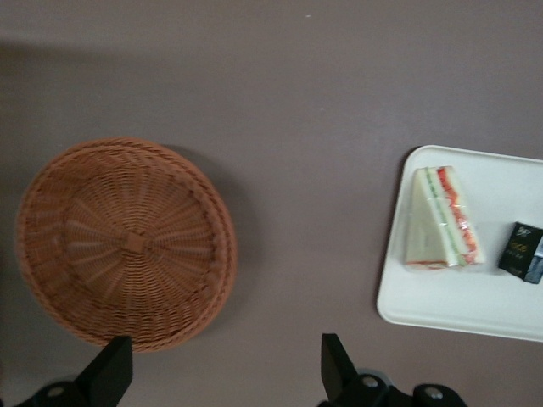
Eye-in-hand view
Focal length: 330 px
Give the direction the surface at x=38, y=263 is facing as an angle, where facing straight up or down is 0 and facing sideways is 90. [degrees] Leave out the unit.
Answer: 61
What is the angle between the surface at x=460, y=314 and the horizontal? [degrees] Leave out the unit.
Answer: 1
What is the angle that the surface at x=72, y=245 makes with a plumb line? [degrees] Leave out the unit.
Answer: 88
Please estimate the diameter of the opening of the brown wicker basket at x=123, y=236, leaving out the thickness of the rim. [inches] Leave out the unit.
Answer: 11
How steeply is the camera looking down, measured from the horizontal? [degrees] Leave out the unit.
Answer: 81
